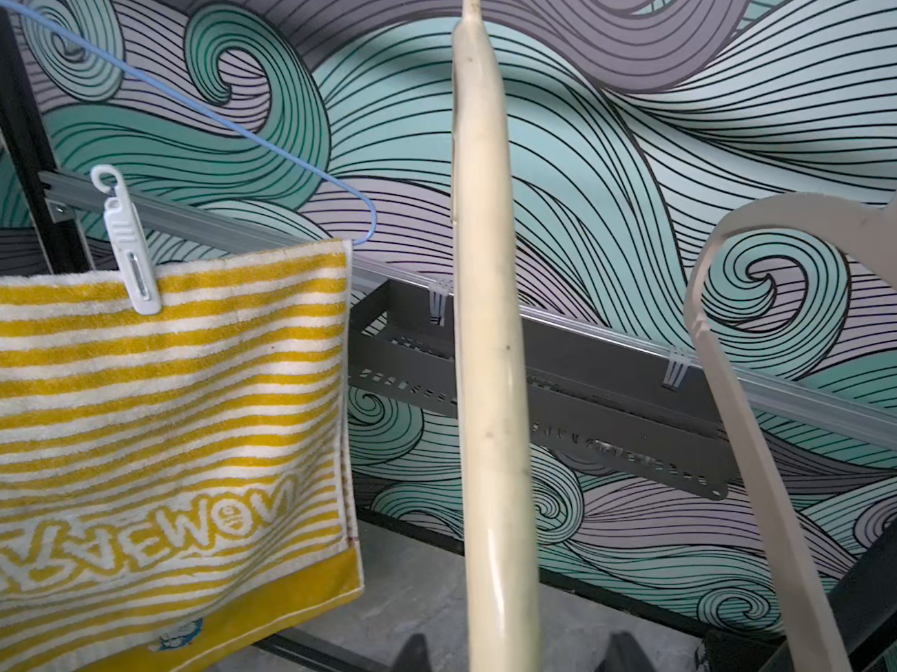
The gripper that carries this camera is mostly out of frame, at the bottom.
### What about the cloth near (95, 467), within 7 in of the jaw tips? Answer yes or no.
no

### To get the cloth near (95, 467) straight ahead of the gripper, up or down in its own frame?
It's down.

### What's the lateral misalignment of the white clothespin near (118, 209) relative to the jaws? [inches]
Roughly 8.3 in left.

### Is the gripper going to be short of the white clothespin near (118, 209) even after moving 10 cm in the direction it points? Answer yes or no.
yes

